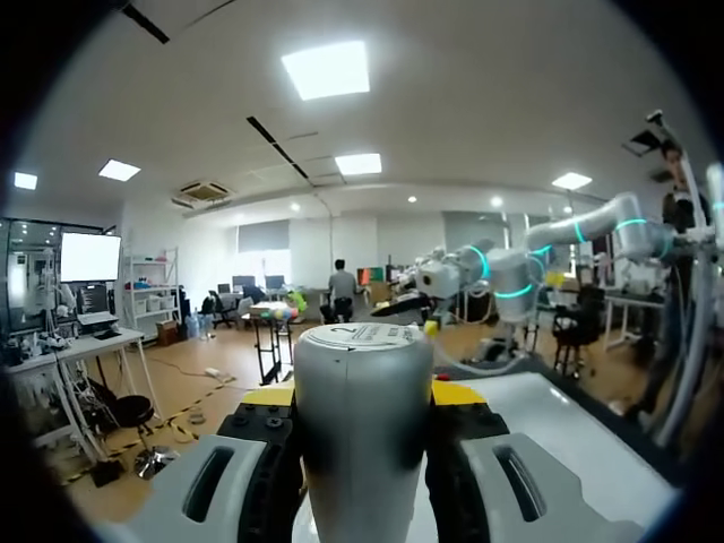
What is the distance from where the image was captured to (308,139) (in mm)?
2343

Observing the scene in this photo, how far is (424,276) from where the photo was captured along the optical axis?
51.6cm

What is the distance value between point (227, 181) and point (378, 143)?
2361 mm

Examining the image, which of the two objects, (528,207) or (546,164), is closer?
(546,164)

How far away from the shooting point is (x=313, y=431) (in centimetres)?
7.1

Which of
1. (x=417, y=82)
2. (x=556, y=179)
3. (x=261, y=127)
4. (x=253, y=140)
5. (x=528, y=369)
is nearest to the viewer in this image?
(x=528, y=369)

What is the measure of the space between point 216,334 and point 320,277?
2.476 m

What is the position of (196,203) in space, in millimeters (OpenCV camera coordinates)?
(-3284, -1475, 3553)

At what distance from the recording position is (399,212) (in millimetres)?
4799

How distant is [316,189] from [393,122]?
206.9cm

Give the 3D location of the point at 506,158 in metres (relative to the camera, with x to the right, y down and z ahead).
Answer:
(1.944, -1.702, 2.640)

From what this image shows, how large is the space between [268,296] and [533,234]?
4611 mm

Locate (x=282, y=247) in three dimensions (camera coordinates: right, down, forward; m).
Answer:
(-1.834, -0.704, 4.883)

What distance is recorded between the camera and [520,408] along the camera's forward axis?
0.429m

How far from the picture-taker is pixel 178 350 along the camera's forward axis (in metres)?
2.774

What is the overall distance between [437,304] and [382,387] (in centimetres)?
45.3

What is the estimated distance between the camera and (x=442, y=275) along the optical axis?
497 millimetres

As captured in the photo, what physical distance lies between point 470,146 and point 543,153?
1.116 m

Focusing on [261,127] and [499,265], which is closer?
[499,265]

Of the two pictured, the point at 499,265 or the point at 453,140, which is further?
the point at 453,140

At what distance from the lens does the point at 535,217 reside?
428.6 centimetres

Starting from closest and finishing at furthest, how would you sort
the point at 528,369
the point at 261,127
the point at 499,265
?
the point at 499,265 < the point at 528,369 < the point at 261,127

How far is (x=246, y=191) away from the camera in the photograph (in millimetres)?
3643
